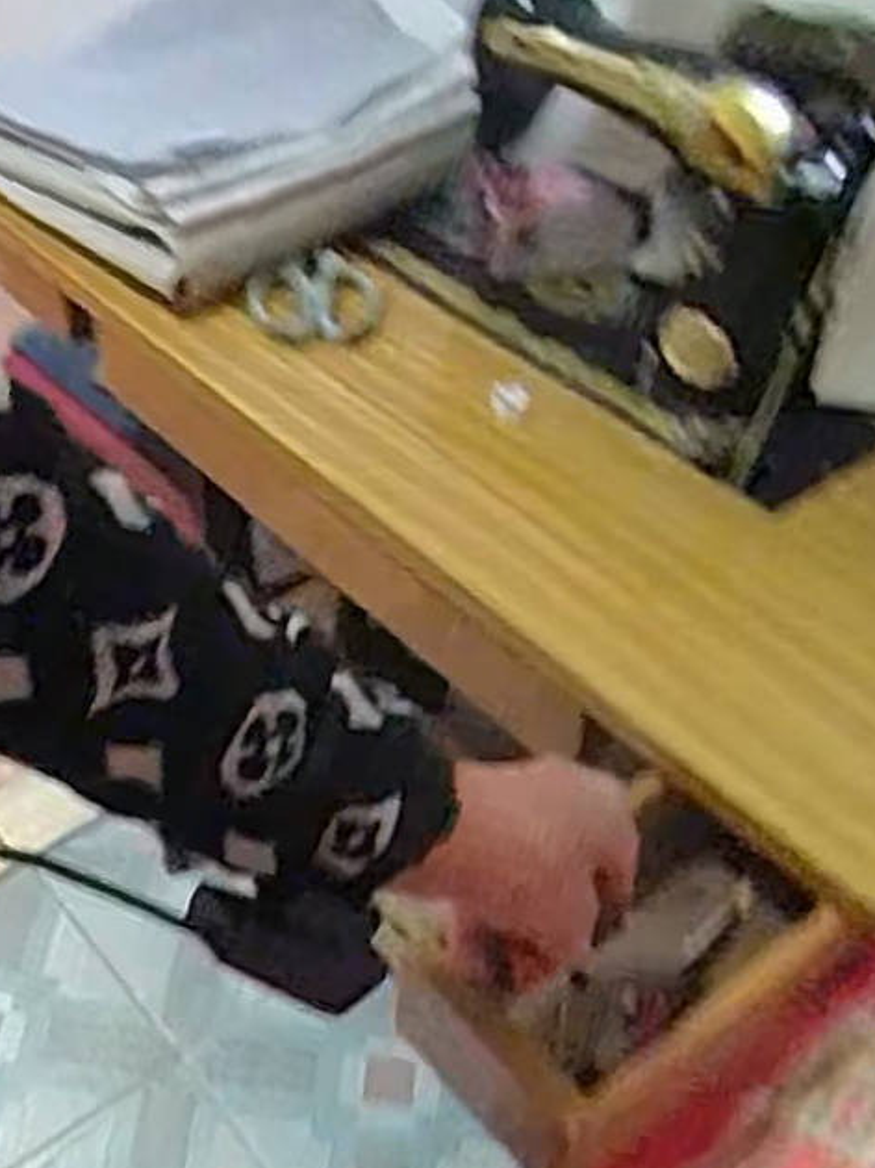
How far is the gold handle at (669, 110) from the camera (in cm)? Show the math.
Endpoints: (489, 19), (786, 196)
Physical size ≈ 19.8 cm
Size in the image = √((786 - 489)² + (196 - 19)²) = 346 px
Focal length ≈ 1330 px
Depth = focal length × physical size / size in the image = 1330 × 19.8 / 346 = 76.1 cm
